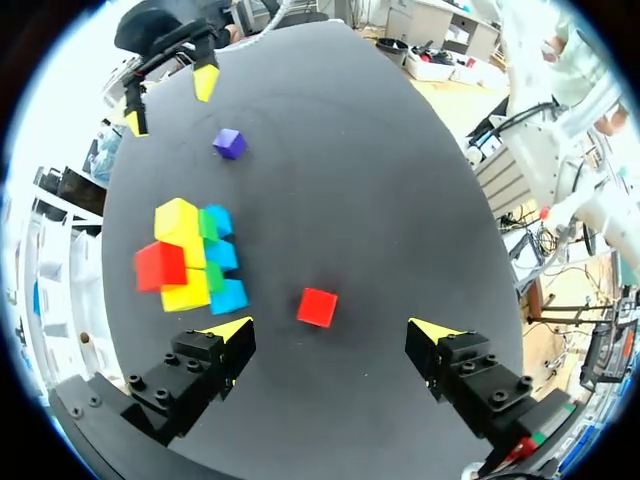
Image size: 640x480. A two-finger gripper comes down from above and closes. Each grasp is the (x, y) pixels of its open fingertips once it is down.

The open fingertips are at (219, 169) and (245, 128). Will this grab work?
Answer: Yes

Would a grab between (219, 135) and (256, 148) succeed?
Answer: Yes

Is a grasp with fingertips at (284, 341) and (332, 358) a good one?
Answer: No

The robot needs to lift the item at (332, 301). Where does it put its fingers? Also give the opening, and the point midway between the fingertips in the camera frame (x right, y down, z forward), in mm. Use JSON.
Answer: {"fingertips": [[294, 298], [344, 312]], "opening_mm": 52, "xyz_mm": [-10, 61, 204]}

